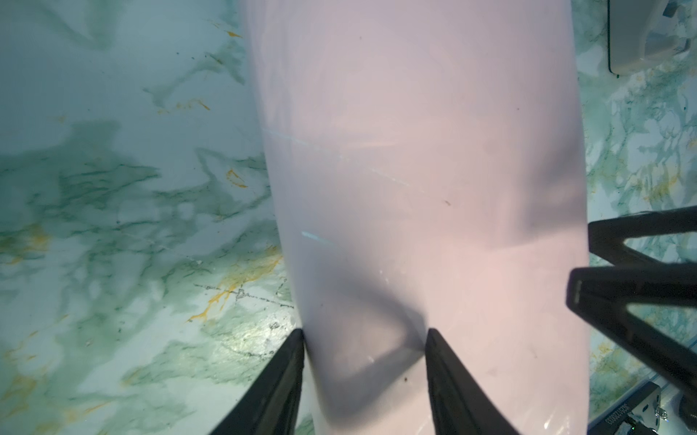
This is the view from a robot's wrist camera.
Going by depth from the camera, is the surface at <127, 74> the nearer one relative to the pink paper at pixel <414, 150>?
nope
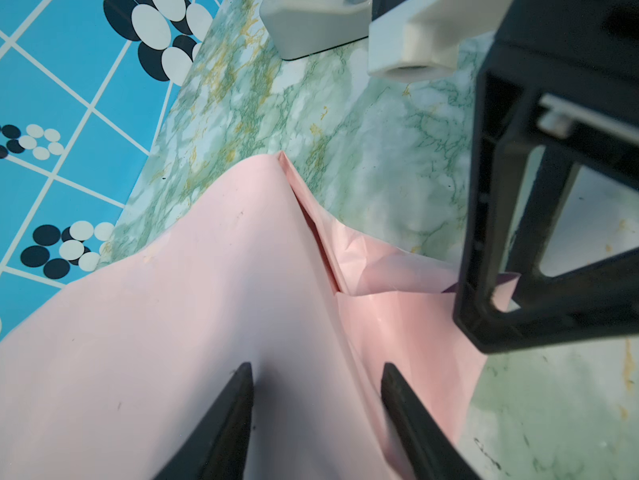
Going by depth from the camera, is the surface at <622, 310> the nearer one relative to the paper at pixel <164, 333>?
yep
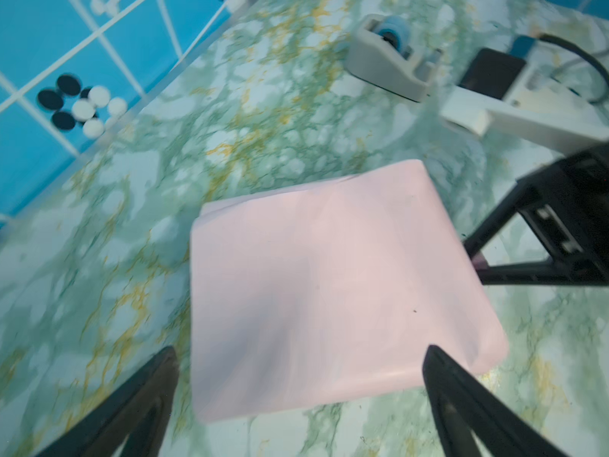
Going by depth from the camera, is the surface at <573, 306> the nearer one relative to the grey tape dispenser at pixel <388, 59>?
yep
